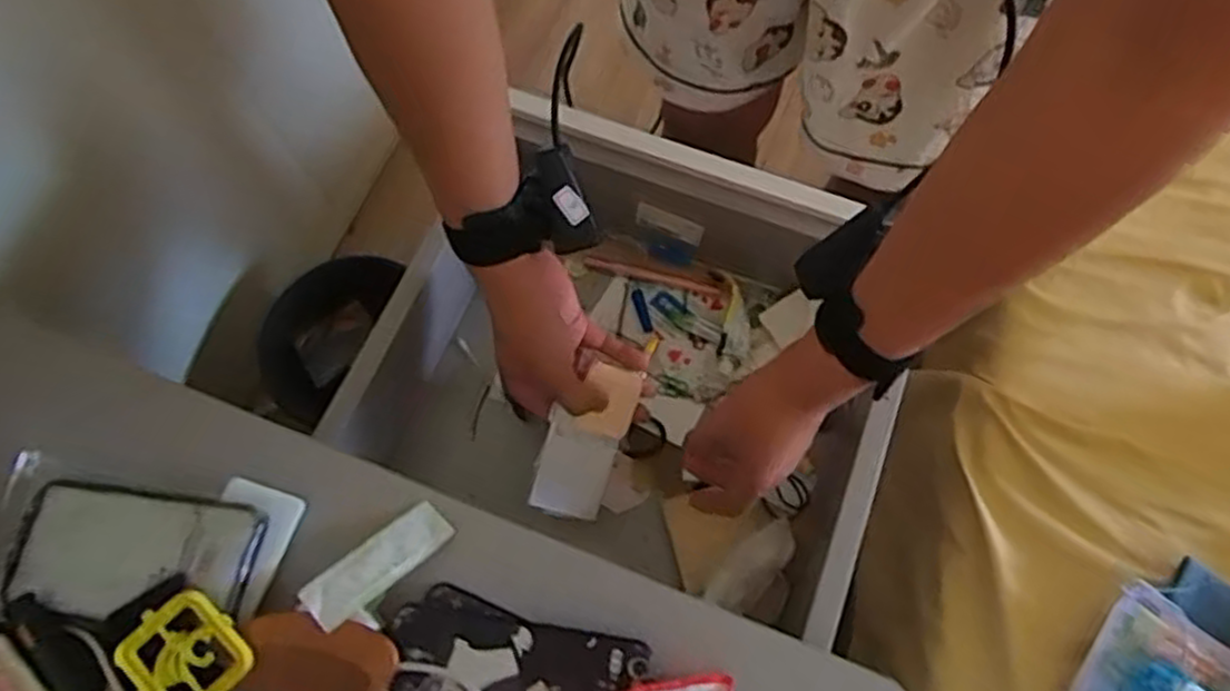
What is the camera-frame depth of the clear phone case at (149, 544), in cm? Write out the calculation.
Edges: (16, 540), (249, 572)
Real size across the view ≈ 14.2 cm
Size in pixels = √((249 - 16)² + (572 - 540)²) = 235 px
Focal length ≈ 800 px
Depth = focal length · real size / size in pixels = 800 · 14.2 / 235 = 48.3 cm
